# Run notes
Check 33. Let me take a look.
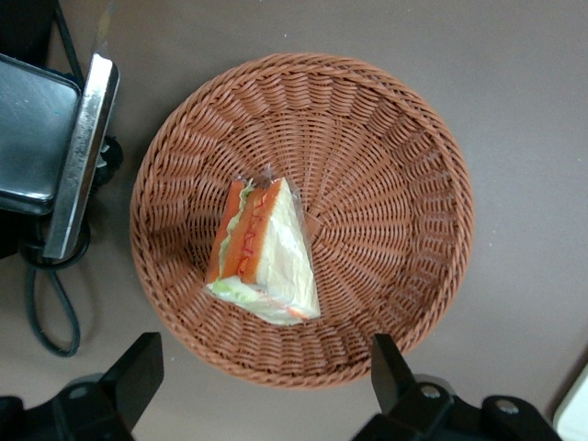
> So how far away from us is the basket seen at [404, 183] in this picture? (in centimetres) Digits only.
34
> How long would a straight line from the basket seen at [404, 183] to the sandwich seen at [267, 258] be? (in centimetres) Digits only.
17
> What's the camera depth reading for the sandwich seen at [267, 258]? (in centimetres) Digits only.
24
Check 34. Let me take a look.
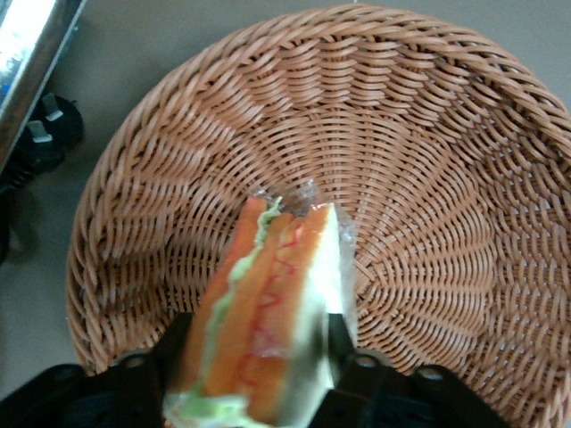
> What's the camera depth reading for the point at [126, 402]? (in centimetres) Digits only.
9
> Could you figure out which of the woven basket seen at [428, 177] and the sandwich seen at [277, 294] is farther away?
woven basket
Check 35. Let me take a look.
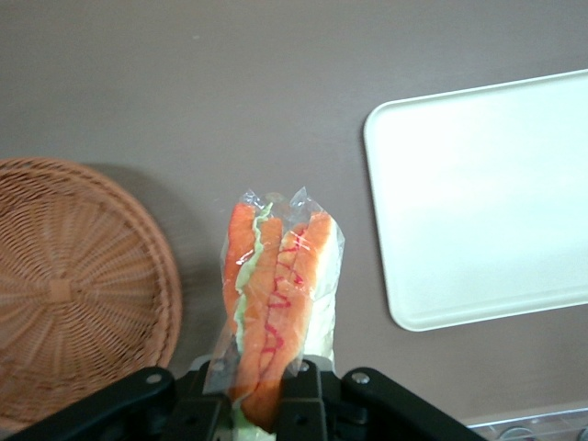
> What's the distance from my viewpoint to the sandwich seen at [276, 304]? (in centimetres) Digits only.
12
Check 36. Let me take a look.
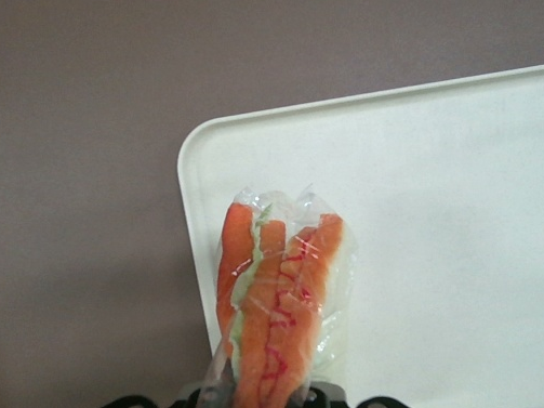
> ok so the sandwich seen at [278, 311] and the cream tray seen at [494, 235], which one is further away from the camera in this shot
cream tray
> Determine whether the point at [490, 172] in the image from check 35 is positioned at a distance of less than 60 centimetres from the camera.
yes
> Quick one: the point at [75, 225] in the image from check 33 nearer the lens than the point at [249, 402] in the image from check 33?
yes
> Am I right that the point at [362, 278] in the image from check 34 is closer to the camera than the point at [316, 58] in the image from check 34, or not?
no
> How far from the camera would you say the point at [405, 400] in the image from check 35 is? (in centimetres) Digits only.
10
